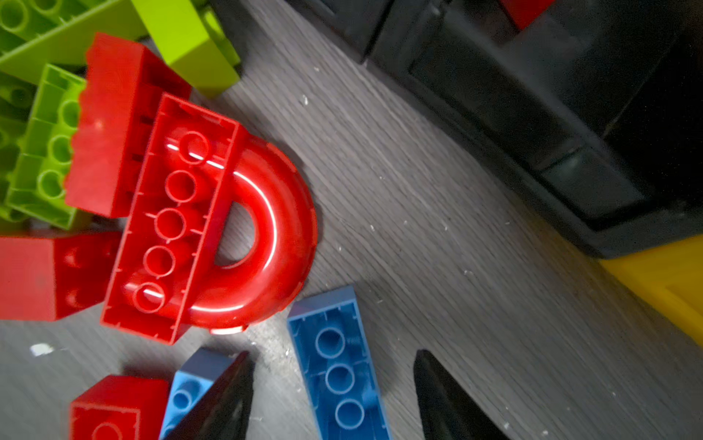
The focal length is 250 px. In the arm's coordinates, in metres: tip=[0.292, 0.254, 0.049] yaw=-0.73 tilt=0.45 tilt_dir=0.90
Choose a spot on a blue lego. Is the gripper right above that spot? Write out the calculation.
Blue lego: pixel (337, 366)
Spot straight below the gripper: (335, 339)
Gap right in the image ≈ 0.001 m
Gap up in the image ≈ -0.011 m
Image right, in the arm's axes = (cos(yaw), sin(yaw)) = (cos(-0.73), sin(-0.73)) = (0.745, -0.667)
Image up, in the arm's axes = (-sin(yaw), cos(yaw)) = (0.667, 0.745)
Move = gap right · image right + gap up · image up = 0.001 · (0.745, -0.667) + (-0.011) · (0.667, 0.745) = (-0.007, -0.009) m
Target = tip + move = (0.292, 0.254) + (-0.007, -0.009) = (0.285, 0.245) m
Length of the move = √((-0.007)² + (-0.009)²) = 0.011 m
Lined up (within 0.02 m)? 0.011 < 0.02, so yes
